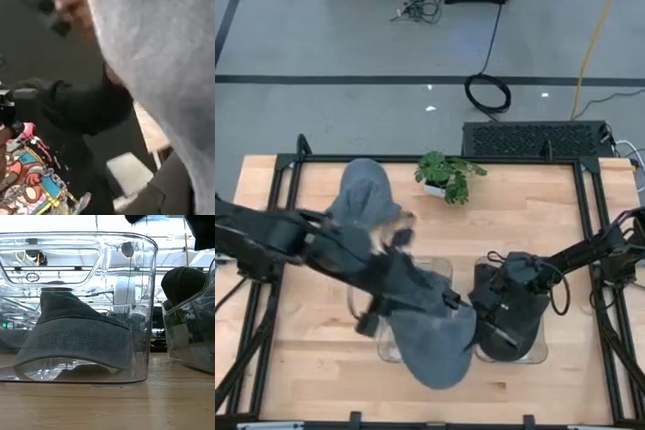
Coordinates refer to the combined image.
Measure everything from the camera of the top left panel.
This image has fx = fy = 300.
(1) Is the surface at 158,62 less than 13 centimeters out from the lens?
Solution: yes
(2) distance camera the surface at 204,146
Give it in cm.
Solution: 5.9 centimeters
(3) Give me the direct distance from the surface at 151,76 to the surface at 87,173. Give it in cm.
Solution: 64.2 centimeters
